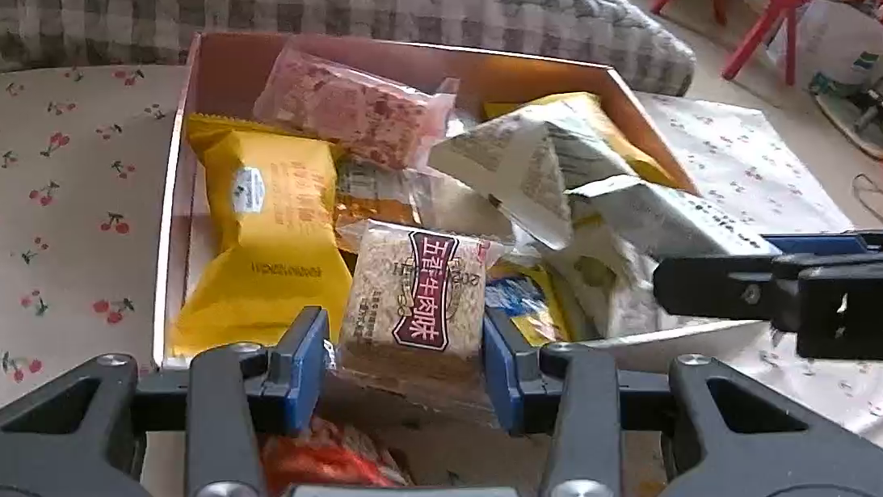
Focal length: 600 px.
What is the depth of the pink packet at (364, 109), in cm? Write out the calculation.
Real span ~ 9.4 cm
Endpoints: (264, 86), (445, 129)
Span in pixels = sqrt((445 - 264)**2 + (129 - 86)**2) = 186 px
Depth = focal length * real span / span in pixels = 600 * 9.4 / 186 = 30.3 cm
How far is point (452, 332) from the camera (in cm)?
14.3
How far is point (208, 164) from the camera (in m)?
0.251
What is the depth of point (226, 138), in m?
0.250
